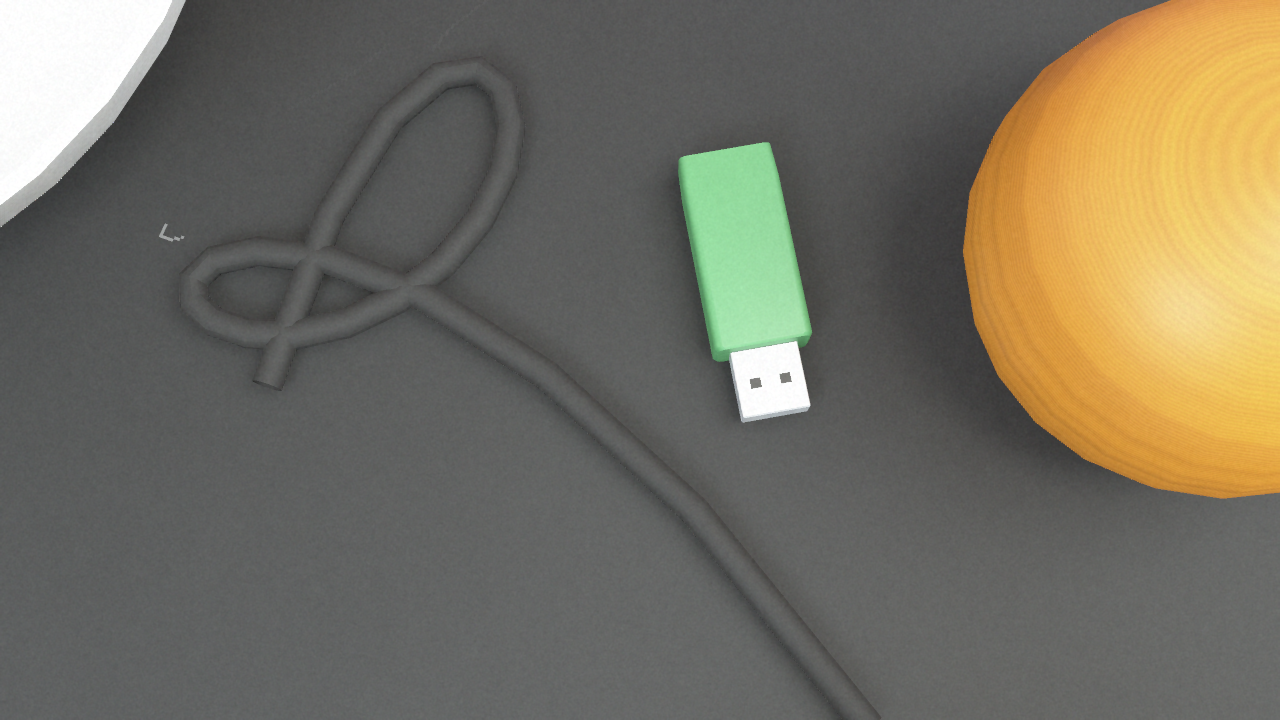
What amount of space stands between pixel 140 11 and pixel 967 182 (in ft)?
0.50

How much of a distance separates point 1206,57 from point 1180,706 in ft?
0.36

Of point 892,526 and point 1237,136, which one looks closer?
point 1237,136

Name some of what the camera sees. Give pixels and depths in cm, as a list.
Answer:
- USB stick [748,276]: 25.3 cm

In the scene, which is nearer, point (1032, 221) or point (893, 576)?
point (1032, 221)

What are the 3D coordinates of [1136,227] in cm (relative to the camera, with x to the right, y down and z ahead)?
(6.7, -1.8, 19.6)

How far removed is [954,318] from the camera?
0.855ft

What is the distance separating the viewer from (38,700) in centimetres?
24.7

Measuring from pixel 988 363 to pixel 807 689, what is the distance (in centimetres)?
6.6

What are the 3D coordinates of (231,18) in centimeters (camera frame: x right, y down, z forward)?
(-7.8, -6.5, 27.6)

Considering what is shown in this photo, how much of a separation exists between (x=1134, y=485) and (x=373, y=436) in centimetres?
13.4

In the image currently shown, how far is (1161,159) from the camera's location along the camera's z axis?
0.643 ft

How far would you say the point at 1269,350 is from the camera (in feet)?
0.63

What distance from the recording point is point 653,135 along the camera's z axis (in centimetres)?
26.9

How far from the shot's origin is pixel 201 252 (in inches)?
10.26

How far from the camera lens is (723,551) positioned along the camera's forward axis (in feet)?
0.81

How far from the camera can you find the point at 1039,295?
0.682 ft
